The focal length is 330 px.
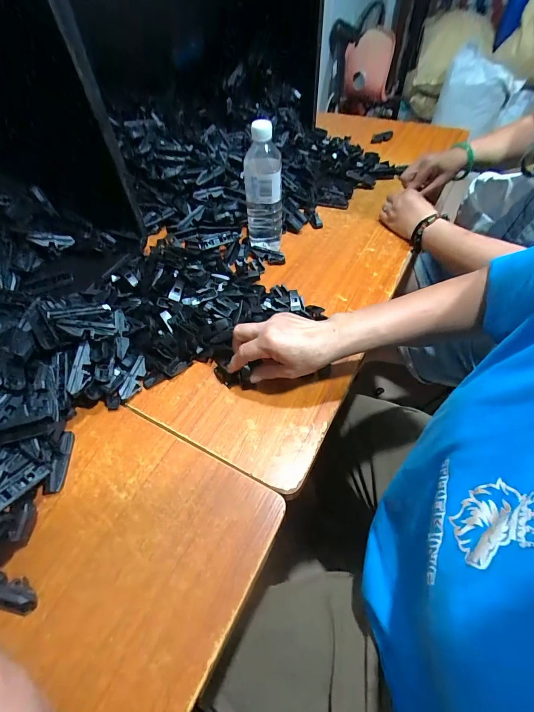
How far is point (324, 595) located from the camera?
456 millimetres

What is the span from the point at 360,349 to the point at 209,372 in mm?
215

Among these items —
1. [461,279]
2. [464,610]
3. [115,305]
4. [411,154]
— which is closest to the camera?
[464,610]

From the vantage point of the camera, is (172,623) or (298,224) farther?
(298,224)

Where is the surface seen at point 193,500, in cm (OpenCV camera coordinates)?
(-8.3, 16.2, 36.9)

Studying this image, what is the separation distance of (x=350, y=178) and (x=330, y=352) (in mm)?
645

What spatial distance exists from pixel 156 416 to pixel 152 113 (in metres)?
0.808

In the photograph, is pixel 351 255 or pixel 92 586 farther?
pixel 351 255

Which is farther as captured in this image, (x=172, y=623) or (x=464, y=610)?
(x=172, y=623)

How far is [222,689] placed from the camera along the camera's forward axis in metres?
0.375

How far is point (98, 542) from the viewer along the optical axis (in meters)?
0.346

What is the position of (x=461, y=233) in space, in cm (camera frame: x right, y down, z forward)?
(34.1, -21.5, 57.8)

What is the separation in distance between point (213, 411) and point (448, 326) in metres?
0.305

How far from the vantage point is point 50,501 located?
0.374 metres

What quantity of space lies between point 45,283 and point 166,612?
1.741ft

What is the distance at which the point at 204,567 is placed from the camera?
0.329 meters

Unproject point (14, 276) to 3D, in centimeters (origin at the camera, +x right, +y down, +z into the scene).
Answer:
(-42.3, -13.3, 55.2)

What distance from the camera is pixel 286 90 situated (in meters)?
0.985

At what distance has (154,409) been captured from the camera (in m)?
0.440

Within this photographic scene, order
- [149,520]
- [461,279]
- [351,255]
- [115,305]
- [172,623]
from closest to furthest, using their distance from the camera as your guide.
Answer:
1. [172,623]
2. [149,520]
3. [461,279]
4. [115,305]
5. [351,255]

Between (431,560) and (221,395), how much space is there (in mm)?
292

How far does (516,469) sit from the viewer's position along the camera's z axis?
21.4 cm

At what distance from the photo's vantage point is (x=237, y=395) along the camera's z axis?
1.468 ft
